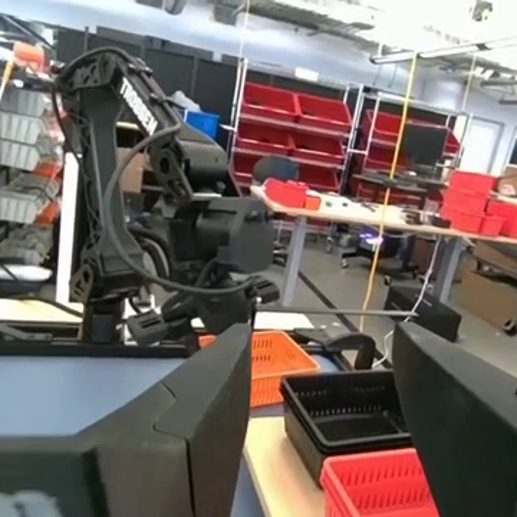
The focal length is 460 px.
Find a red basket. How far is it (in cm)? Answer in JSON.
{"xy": [269, 102], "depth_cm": 400.0}
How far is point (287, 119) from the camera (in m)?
4.040
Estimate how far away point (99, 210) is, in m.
0.619
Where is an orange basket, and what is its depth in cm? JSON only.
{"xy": [282, 359], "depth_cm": 69.2}
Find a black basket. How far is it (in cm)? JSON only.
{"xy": [342, 410], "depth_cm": 50.9}
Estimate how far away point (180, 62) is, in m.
4.036
